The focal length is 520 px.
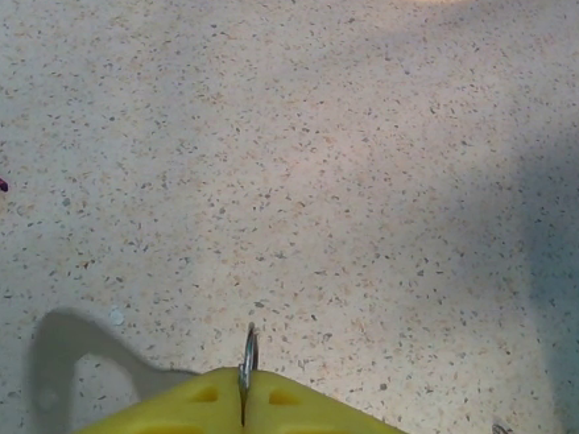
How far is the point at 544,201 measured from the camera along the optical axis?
352mm

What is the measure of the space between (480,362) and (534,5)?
0.34 metres

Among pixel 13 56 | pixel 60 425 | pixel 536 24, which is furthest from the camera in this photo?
pixel 536 24

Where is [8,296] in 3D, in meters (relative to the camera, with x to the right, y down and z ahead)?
(-0.137, 0.039, 0.238)

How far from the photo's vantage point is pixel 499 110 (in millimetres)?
386

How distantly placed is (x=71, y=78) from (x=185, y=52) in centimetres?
7.8

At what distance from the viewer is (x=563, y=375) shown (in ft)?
0.96

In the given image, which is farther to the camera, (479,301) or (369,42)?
(369,42)

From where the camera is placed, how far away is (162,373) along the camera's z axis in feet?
0.79

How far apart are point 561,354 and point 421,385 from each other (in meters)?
0.09

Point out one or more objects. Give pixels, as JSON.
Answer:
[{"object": "keyring", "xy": [248, 356]}]

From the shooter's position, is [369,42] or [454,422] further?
[369,42]

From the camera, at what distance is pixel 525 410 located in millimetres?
277

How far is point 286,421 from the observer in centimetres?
7.3

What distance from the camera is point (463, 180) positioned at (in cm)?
34.4

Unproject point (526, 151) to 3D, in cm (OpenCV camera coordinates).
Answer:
(16.4, -4.6, 37.2)

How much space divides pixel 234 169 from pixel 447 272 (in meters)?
0.14

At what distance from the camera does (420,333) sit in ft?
0.93
